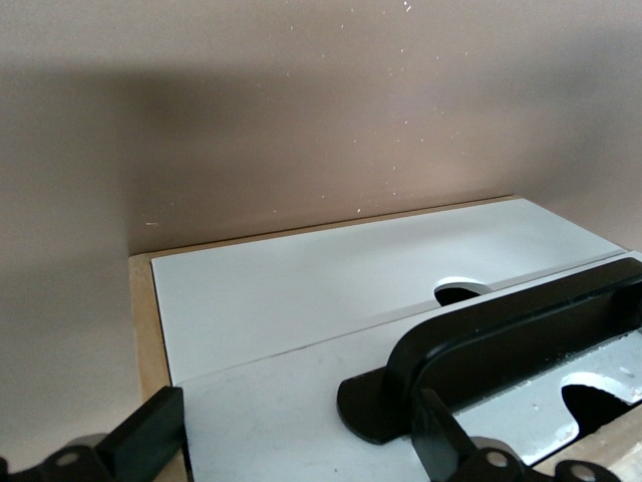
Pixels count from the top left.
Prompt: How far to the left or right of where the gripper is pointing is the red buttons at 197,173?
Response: No red buttons in view, so I can't say.

Prompt: Point the gripper at the handle at 502,341: going by the camera picture, up or down?
Response: I'd say up.

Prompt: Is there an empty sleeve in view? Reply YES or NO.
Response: NO

